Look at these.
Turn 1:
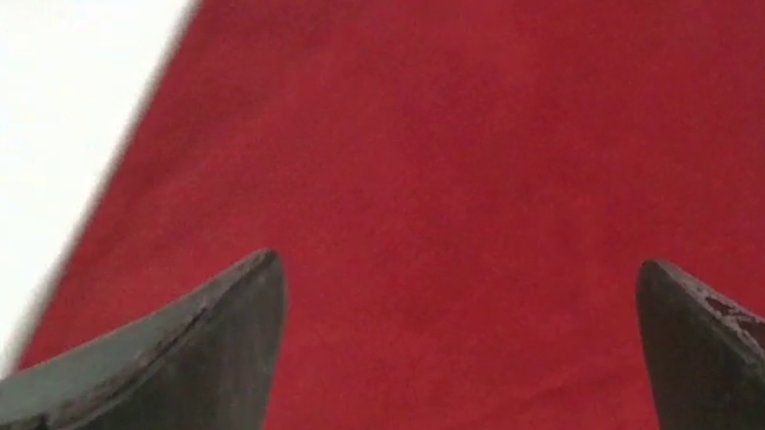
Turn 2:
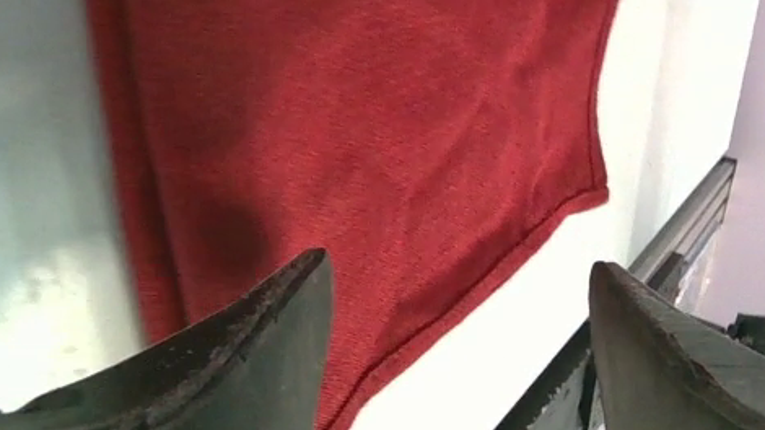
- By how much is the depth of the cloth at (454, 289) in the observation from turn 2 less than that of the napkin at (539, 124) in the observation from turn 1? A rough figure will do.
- 7 centimetres
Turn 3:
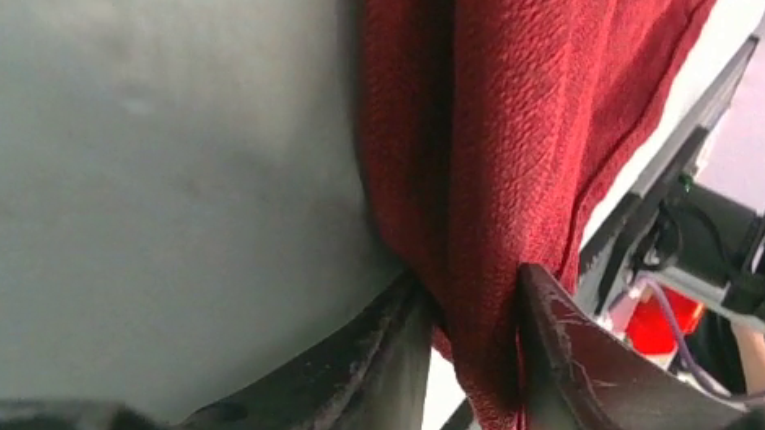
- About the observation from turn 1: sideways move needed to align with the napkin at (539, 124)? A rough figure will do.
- Right 4 centimetres
